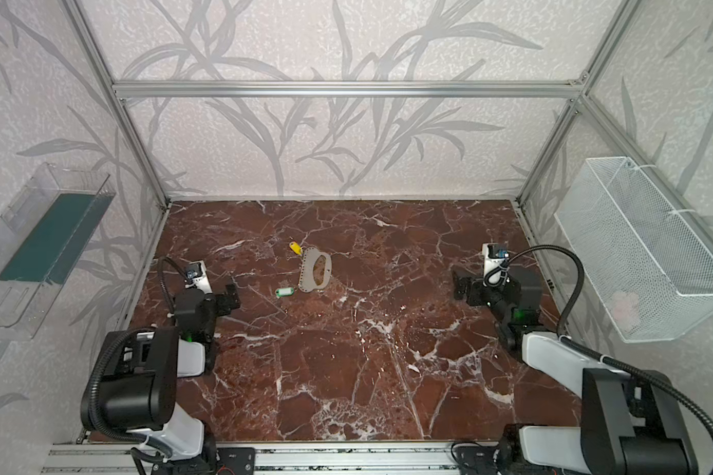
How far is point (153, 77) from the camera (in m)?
0.95
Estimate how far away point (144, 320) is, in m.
0.96
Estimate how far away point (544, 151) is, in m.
1.12
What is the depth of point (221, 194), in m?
1.27
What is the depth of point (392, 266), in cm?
107.8
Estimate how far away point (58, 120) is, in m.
0.80
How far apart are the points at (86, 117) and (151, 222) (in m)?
0.41
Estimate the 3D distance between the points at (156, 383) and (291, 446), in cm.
43.6
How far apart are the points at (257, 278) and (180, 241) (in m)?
0.27
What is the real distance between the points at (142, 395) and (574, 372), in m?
0.57
